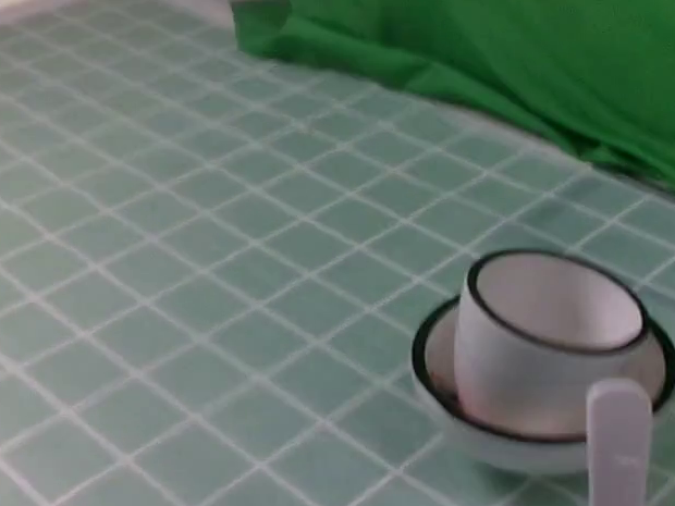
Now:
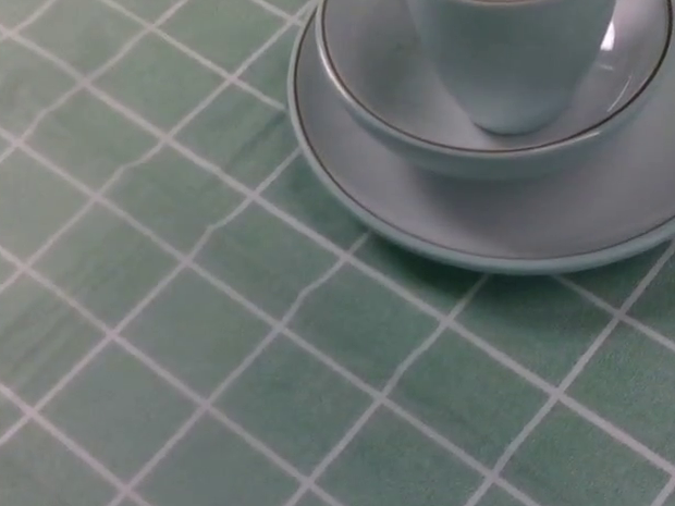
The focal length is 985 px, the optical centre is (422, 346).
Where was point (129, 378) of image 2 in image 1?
out of view
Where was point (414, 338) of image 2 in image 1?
out of view
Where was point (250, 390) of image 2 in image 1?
out of view
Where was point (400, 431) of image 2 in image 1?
out of view
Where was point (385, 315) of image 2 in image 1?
out of view
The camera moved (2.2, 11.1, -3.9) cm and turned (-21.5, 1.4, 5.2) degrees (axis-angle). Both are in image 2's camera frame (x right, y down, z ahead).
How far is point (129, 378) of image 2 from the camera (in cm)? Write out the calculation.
Match in image 1: out of view, so can't triangulate
Depth by eye ~ 35.6 cm
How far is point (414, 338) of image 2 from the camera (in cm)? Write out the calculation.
Match in image 1: out of view, so can't triangulate
Depth by eye ~ 35.6 cm
